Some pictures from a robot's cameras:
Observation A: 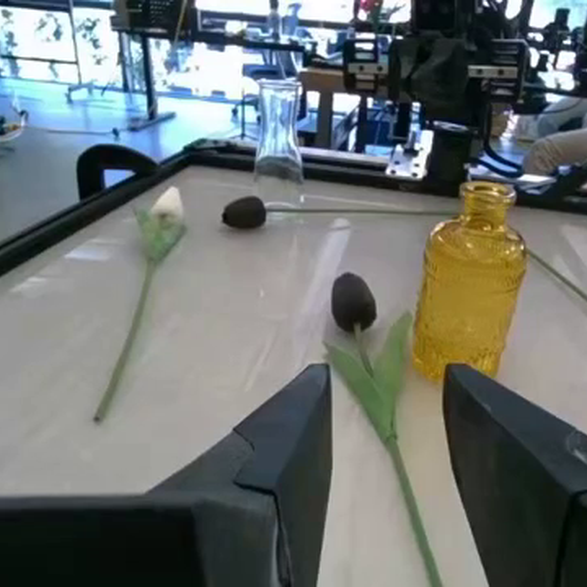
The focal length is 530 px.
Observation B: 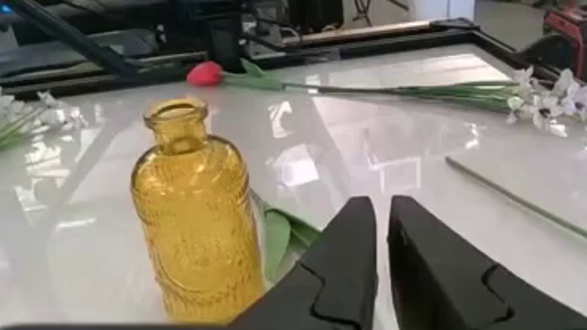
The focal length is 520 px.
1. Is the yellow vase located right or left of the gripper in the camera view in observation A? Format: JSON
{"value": "right"}
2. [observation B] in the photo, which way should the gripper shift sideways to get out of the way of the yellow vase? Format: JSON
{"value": "right"}
